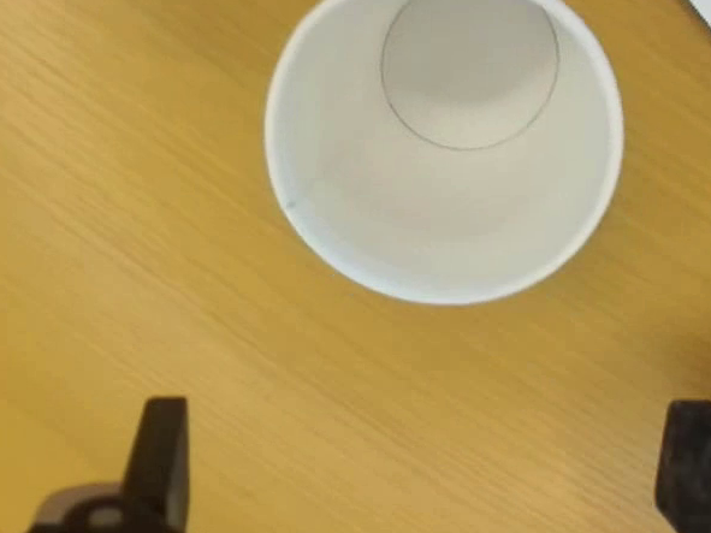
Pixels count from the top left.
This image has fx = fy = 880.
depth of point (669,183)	33 centimetres
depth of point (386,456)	40 centimetres
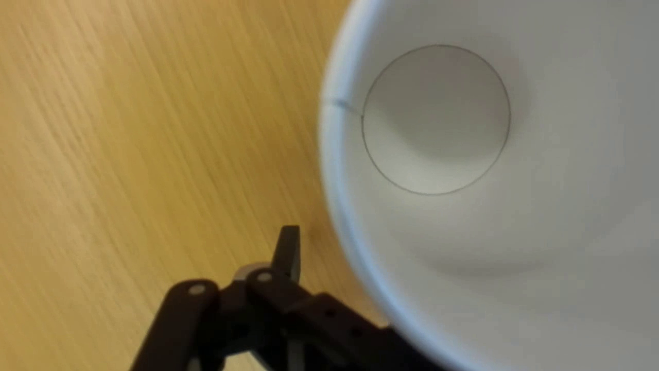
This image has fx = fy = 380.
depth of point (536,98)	14 centimetres
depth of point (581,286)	10 centimetres
